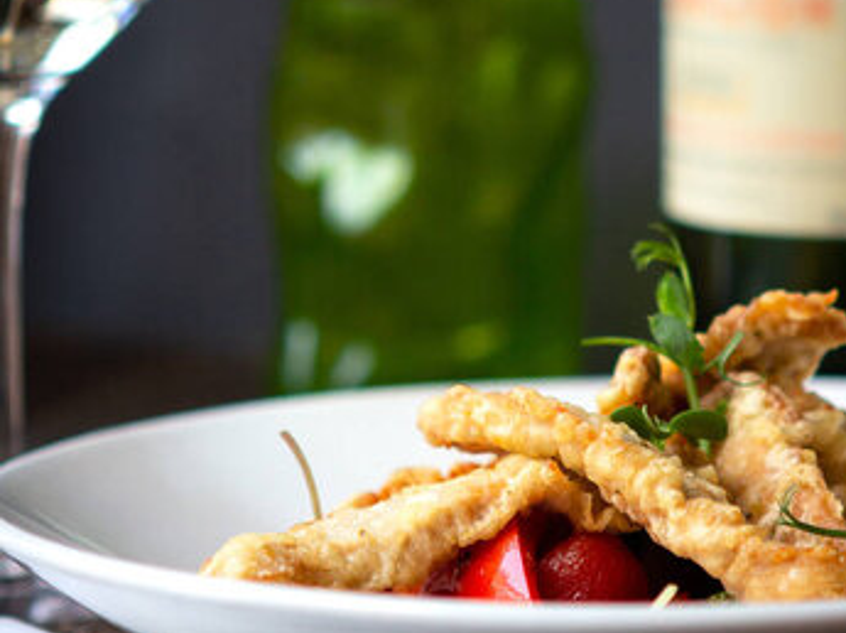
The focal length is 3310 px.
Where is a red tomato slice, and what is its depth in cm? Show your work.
Pixel: (592, 570)
Opposite edges: (538, 567), (646, 575)
Apparent span = sqrt((646 - 538)**2 + (575 - 567)**2) = 108 px
Physical span ~ 2.0 cm
Distance = focal length * physical span / apparent span = 3310 * 2.0 / 108 = 61.3 cm
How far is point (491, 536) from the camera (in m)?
0.609
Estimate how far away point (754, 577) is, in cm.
57.7
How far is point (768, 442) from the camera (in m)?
0.619
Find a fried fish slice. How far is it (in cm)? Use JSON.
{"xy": [641, 489], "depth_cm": 59.0}
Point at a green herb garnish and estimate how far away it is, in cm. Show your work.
Pixel: (675, 347)
Opposite edges: (660, 224), (690, 440)
Apparent span = sqrt((690 - 660)**2 + (440 - 224)**2) = 218 px
Physical span ~ 4.2 cm
Distance = focal length * physical span / apparent span = 3310 * 4.2 / 218 = 63.8 cm
